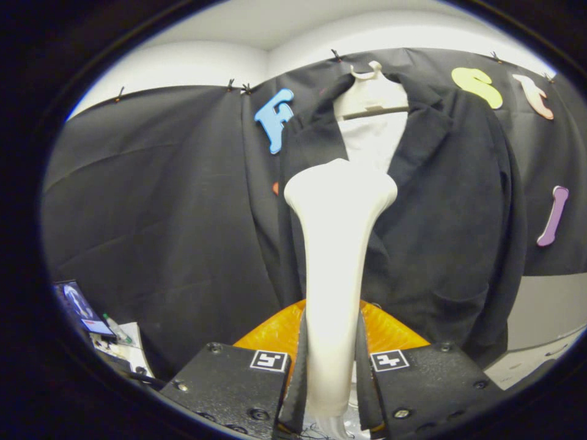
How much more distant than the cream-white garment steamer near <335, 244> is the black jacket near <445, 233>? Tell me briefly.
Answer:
That's about 8.4cm.
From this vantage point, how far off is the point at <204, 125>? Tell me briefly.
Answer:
Around 82.2cm.
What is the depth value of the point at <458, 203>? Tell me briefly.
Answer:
Roughly 19.2cm.
